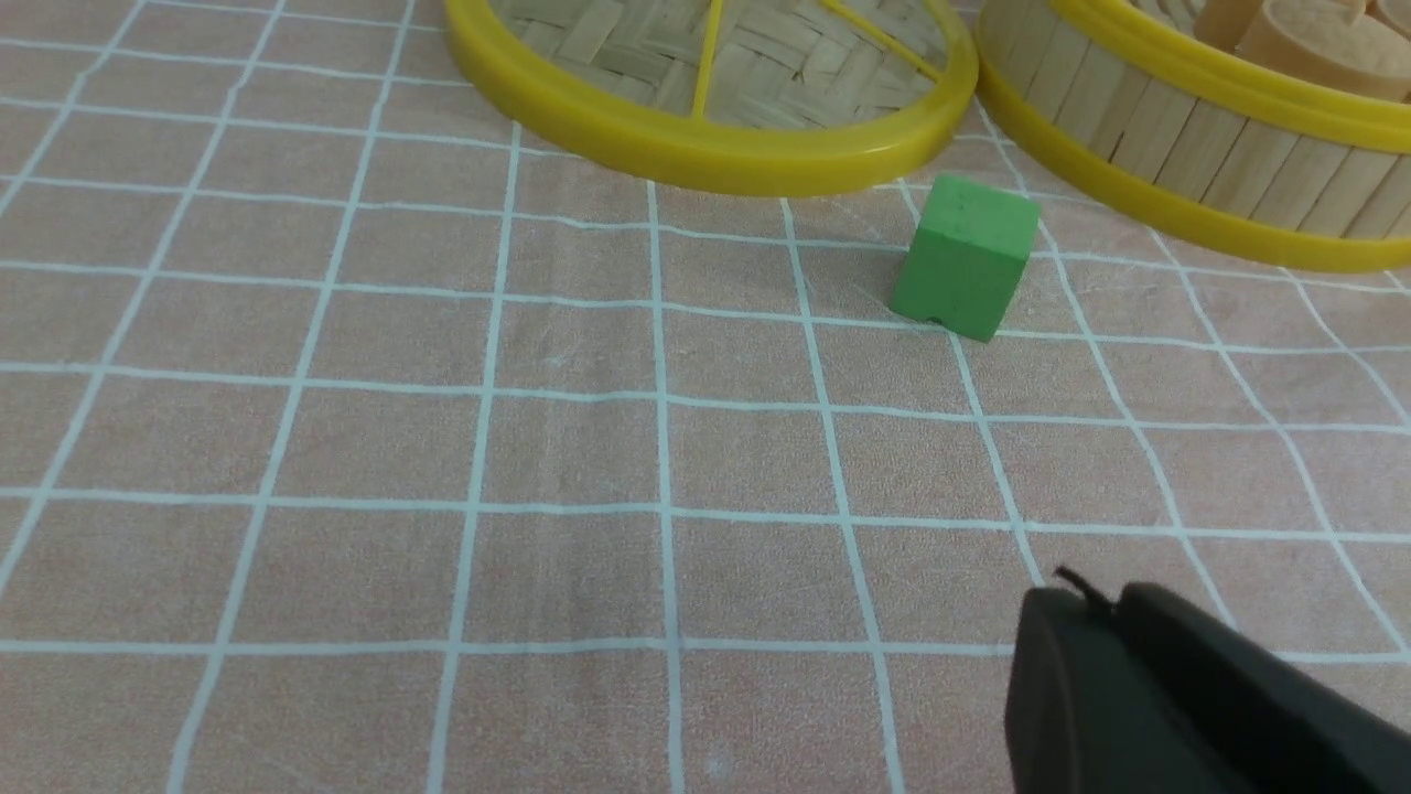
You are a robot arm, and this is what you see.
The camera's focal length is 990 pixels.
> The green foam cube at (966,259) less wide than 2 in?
Yes
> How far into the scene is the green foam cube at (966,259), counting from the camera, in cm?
From the lens, the green foam cube at (966,259) is about 29.2 cm away.
